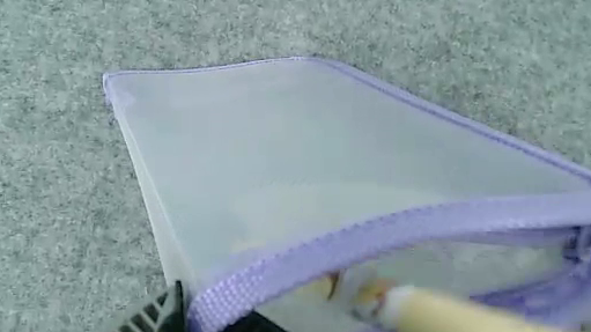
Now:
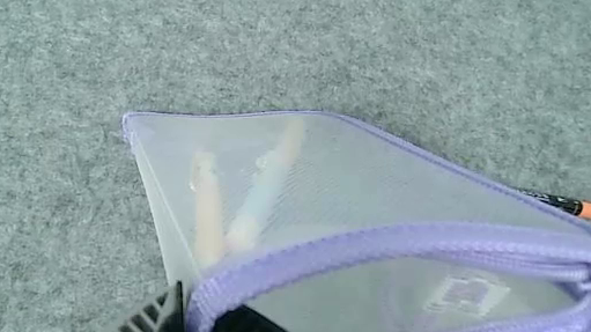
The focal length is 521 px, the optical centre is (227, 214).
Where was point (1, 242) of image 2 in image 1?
[86, 188]
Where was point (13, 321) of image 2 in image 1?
[92, 265]
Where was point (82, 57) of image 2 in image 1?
[178, 8]
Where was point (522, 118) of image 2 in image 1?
out of view
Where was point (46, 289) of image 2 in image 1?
[126, 239]
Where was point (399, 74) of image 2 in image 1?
[503, 54]
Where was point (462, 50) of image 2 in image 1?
[572, 35]
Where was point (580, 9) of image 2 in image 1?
out of view
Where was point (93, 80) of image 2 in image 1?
[186, 33]
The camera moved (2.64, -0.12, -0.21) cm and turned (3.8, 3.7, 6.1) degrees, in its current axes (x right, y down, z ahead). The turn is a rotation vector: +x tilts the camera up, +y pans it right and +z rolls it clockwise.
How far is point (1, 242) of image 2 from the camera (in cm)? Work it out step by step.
Match in image 1: (86, 188)
Lens distortion: small
Without the rotation = (86, 188) rotated by (-3.8, -3.7, -6.1) degrees = (49, 240)
Disparity in x = 49 - 1 = 48 px
Pixels from centre = 49 - 227 = -178 px
Depth = (focal length × move right - pixels from centre × move ahead) / disparity = (521 × 2.64 - (-178) × (-0.21)) / 48 = (1375.44 - 37.38) / 48 = 1338.06 / 48 = 27.9 cm
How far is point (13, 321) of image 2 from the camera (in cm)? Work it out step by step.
Match in image 1: (92, 265)
Lens distortion: small
Without the rotation = (92, 265) rotated by (-3.8, -3.7, -6.1) degrees = (62, 318)
Disparity in x = 62 - 13 = 49 px
Pixels from centre = 62 - 227 = -165 px
Depth = (focal length × move right - pixels from centre × move ahead) / disparity = (521 × 2.64 - (-165) × (-0.21)) / 49 = (1375.44 - 34.65) / 49 = 1340.79 / 49 = 27.4 cm
